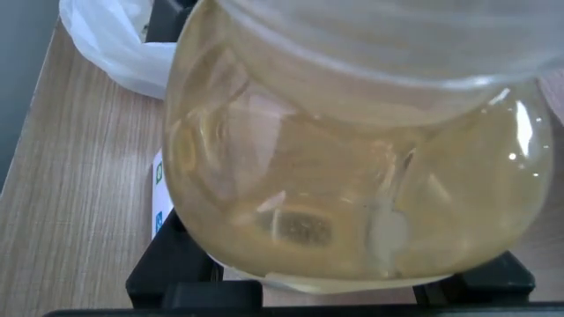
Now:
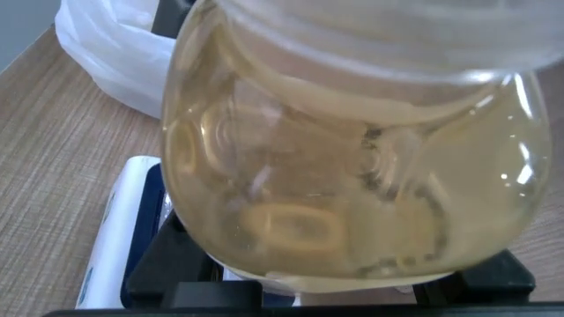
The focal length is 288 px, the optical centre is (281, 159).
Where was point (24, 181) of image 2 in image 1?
[90, 168]
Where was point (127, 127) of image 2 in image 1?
[145, 111]
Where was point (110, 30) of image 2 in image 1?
[130, 44]
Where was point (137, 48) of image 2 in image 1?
[153, 56]
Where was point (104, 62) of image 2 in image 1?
[121, 65]
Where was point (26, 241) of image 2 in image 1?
[109, 208]
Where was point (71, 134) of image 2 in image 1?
[107, 125]
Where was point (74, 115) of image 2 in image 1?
[104, 109]
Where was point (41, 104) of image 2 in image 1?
[77, 104]
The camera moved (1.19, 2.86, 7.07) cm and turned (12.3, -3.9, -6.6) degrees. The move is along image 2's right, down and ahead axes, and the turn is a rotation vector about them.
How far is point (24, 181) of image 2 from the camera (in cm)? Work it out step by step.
Match in image 1: (90, 168)
Lens distortion: small
With the camera's turn undone = (90, 168) rotated by (-12.3, 3.9, 6.6) degrees = (110, 209)
Parallax in x = 110 - 24 = 86 px
Pixels from centre = 110 - 281 = -171 px
Depth = (focal length × move right - pixels from centre × move ahead) / parallax = (288 × 1.19 - (-171) × 7.07) / 86 = (342.72 - (-1208.97)) / 86 = 1551.69 / 86 = 18.0 cm
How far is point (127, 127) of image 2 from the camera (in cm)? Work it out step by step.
Match in image 1: (145, 111)
Lens distortion: small
With the camera's turn undone = (145, 111) rotated by (-12.3, 3.9, 6.6) degrees = (173, 160)
Parallax in x = 173 - 127 = 46 px
Pixels from centre = 173 - 281 = -108 px
Depth = (focal length × move right - pixels from centre × move ahead) / parallax = (288 × 1.19 - (-108) × 7.07) / 46 = (342.72 - (-763.56)) / 46 = 1106.28 / 46 = 24.0 cm
